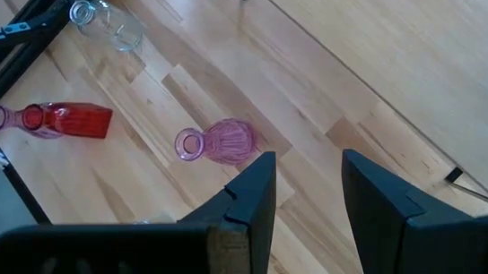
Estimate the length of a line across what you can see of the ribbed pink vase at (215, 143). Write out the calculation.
True size ~ 4.7 cm
Edges: (215, 124), (215, 161)
Size in pixels = 161 - 124 = 37 px
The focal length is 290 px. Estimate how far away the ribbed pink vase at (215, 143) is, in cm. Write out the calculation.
Depth = focal length * true size / size in pixels = 290 * 4.7 / 37 = 36.8 cm
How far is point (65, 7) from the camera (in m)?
0.51
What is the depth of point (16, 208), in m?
0.52
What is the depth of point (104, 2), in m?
0.43
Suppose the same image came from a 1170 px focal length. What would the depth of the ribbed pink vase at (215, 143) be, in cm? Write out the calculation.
Depth = focal length * true size / size in pixels = 1170 * 4.7 / 37 = 148.6 cm
